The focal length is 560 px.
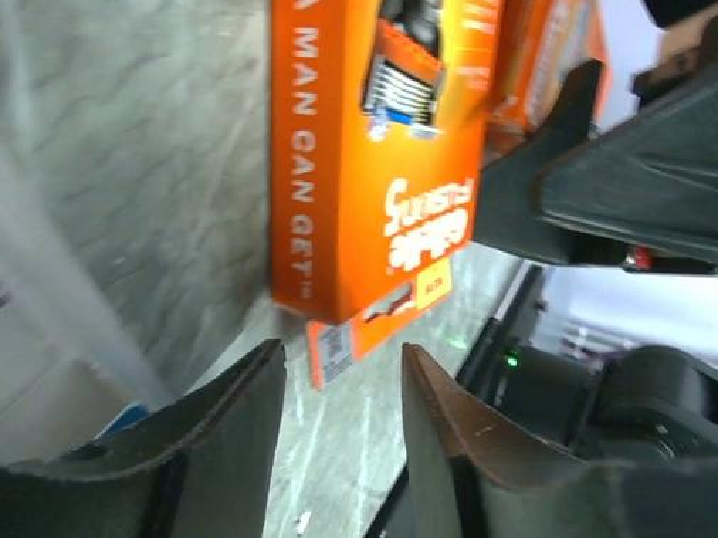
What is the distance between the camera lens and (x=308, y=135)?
0.14 meters

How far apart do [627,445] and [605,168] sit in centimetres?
23.7

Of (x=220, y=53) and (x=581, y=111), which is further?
(x=581, y=111)

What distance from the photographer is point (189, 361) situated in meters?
0.14

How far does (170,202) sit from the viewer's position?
0.415 ft

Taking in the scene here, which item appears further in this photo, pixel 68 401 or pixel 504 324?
pixel 504 324

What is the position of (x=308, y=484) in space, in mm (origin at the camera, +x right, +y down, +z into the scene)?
(-20, 86, 218)

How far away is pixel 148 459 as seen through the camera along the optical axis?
0.232 ft

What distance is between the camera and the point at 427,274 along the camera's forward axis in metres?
0.22

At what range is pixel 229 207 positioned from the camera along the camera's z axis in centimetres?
14.3

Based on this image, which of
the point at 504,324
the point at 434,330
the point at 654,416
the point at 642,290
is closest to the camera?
the point at 434,330

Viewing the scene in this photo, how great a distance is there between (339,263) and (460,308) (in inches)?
7.51

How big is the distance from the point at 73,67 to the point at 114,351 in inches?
2.32

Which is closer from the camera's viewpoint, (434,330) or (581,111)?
(581,111)

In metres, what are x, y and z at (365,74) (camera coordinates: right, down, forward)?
(0.002, -0.049, 0.141)

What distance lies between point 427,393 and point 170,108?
0.08 m

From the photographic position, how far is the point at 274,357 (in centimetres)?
13.5

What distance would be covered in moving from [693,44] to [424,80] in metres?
0.15

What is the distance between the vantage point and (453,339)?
0.33m

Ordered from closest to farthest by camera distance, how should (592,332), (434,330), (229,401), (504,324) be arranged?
(229,401) < (434,330) < (504,324) < (592,332)

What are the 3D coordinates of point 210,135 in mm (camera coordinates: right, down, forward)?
(-35, -31, 132)

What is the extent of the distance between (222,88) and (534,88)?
6.91 inches

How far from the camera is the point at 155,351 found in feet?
0.43
